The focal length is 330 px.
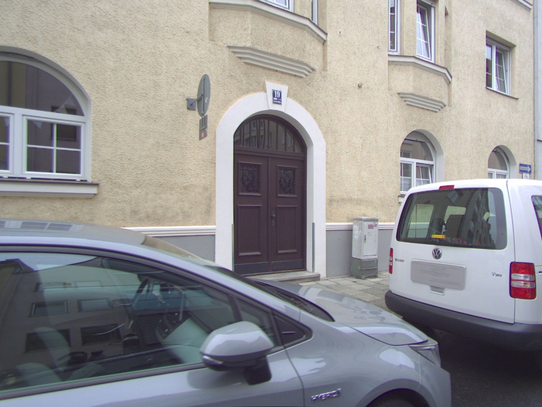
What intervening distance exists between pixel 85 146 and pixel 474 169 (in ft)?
32.1

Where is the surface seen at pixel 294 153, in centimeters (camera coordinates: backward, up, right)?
(-671, 97, 48)

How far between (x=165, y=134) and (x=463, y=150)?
8159 mm

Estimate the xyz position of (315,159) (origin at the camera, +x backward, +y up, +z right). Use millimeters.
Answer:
(-6641, 844, 885)

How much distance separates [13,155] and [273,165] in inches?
159

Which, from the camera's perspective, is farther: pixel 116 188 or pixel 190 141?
pixel 190 141

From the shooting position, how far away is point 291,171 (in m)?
6.75

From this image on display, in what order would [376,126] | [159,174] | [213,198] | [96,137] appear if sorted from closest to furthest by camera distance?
[96,137] → [159,174] → [213,198] → [376,126]

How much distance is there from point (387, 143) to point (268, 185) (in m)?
3.24

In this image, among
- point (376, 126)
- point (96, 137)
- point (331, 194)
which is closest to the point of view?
point (96, 137)

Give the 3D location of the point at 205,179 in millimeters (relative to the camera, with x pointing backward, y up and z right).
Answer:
(-5527, 385, -1088)

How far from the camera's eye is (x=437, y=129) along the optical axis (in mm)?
8720

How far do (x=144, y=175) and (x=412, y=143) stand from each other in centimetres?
879

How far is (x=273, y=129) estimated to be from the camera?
8443 mm

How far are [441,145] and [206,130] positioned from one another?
6402 mm

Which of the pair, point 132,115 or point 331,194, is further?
point 331,194

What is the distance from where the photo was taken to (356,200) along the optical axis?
7.23m

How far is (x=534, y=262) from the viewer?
2921mm

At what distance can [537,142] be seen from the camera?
1139 cm

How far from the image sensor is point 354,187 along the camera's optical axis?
720cm

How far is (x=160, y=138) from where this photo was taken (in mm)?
5205

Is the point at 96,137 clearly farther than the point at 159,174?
No

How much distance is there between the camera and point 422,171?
30.4 ft
